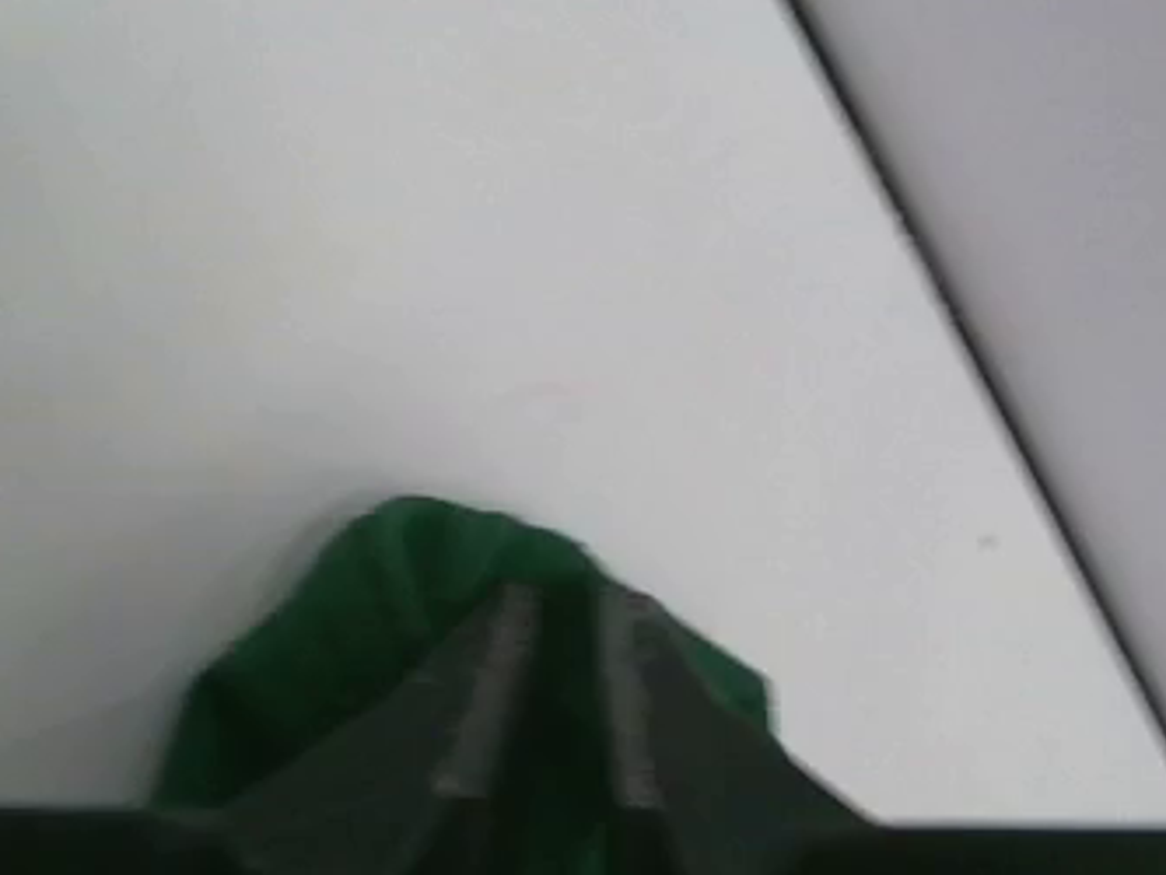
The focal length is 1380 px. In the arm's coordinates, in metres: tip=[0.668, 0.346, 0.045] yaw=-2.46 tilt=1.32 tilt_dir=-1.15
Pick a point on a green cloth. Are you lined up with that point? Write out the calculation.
Green cloth: at (369, 593)
Spot straight below the gripper: (512, 630)
Error right in the picture ≈ -0.021 m
Error up in the picture ≈ 0.001 m
Picture right, in the arm's axes = (cos(yaw), sin(yaw)) = (cos(-2.46), sin(-2.46)) = (-0.777, -0.630)
Picture up, in the arm's axes = (-sin(yaw), cos(yaw)) = (0.630, -0.777)
Move = error right · picture right + error up · picture up = -0.021 · (-0.777, -0.630) + 0.001 · (0.630, -0.777) = (0.017, 0.012) m
Target = tip + move = (0.668, 0.346) + (0.017, 0.012) = (0.685, 0.358) m
Length of the move = √(0.017² + 0.012²) = 0.021 m
Lined up (within 0.02 m)? 0.021 ≥ 0.02, so no
